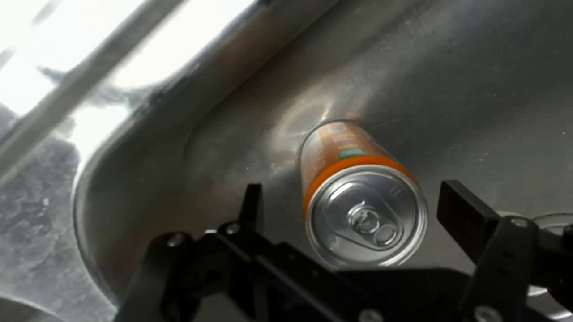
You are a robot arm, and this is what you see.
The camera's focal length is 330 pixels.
Input: Which is farther away in this picture, point column 350, row 65 or the can at column 359, row 195?
Output: point column 350, row 65
Input: how far apart the can at column 359, row 195 and point column 402, row 226
(Unit: millimeters)
Output: roughly 26 millimeters
Input: does point column 376, row 65 sit closer to the lens than point column 371, row 292 does
Output: no
Input: What's the depth to point column 455, row 224 (millimeters)?
Output: roughly 145 millimeters
Input: Is point column 549, row 22 more distant from the camera than 400 millimeters?
Output: no
